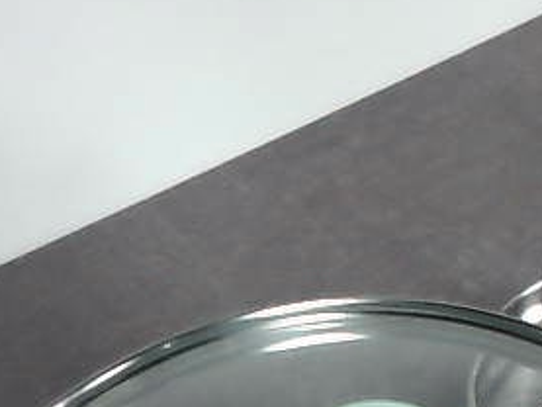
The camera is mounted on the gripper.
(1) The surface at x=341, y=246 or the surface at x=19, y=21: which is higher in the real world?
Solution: the surface at x=19, y=21
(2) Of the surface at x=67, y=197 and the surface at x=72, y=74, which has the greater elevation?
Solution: the surface at x=72, y=74
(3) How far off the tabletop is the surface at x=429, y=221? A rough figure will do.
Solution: 0.00 metres
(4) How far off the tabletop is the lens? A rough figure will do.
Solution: 0.44 metres
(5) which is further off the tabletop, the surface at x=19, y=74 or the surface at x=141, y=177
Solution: the surface at x=19, y=74
